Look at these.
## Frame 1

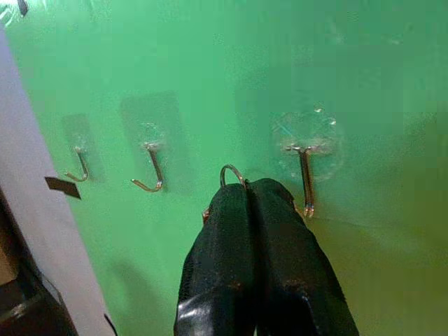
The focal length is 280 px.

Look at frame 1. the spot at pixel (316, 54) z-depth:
82 mm
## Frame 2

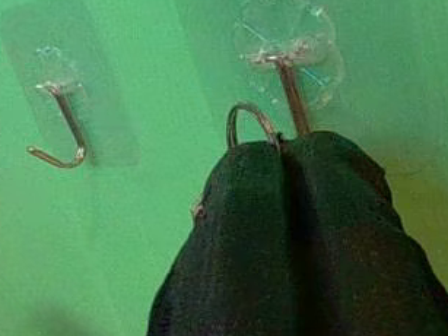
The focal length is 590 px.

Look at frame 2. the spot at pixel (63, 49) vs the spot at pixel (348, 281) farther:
the spot at pixel (63, 49)
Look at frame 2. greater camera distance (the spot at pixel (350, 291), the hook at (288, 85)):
the hook at (288, 85)
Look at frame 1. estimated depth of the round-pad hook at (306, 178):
97 mm
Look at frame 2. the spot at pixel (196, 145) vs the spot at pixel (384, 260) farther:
the spot at pixel (196, 145)
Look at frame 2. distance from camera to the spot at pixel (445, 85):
95 mm
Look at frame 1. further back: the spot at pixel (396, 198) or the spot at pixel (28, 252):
the spot at pixel (28, 252)
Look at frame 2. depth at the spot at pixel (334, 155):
93 mm
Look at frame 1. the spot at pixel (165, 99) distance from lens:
134 mm
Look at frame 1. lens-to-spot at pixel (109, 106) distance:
171 mm
